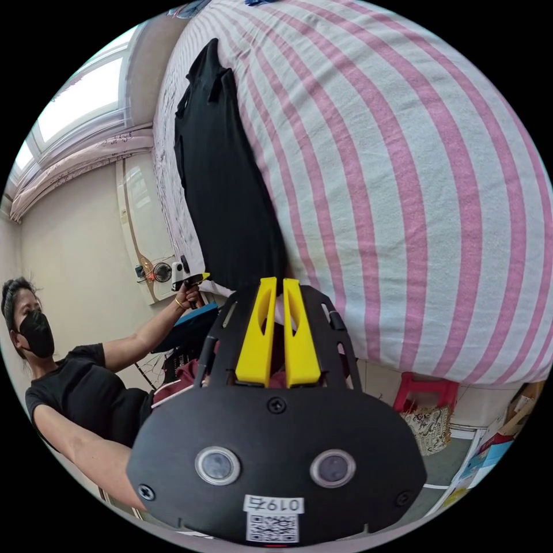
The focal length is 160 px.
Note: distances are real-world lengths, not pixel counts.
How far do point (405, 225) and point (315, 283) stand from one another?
12.0 centimetres

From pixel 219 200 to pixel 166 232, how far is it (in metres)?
1.948

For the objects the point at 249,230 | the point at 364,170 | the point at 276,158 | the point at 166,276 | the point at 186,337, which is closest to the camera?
the point at 364,170

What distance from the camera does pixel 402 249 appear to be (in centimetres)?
9.3

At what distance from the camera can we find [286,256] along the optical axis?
211 millimetres

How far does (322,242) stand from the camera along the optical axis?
0.154 meters

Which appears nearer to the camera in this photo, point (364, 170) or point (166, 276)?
point (364, 170)

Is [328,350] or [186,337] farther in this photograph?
[186,337]

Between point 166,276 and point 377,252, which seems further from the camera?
point 166,276

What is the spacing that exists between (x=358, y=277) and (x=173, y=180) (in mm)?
1190

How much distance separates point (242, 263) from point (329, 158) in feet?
0.776

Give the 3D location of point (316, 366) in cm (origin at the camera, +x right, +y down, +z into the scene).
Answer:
(1.6, 3.7, 6.3)

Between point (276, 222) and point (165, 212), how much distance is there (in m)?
2.000

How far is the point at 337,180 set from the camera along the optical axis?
113 millimetres

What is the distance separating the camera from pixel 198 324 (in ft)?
3.667

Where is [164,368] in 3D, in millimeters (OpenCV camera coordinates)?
(-1076, 825, 1150)

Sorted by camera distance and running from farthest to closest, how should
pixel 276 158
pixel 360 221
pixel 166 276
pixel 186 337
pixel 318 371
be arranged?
pixel 166 276, pixel 186 337, pixel 276 158, pixel 360 221, pixel 318 371

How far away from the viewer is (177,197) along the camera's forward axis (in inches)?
31.93

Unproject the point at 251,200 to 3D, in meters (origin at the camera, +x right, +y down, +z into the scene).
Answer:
(-0.040, -0.116, 0.215)

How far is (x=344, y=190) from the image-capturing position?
4.44 inches

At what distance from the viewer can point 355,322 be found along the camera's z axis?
0.495 ft

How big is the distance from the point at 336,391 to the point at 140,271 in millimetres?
2189

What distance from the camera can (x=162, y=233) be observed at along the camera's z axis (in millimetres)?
1668
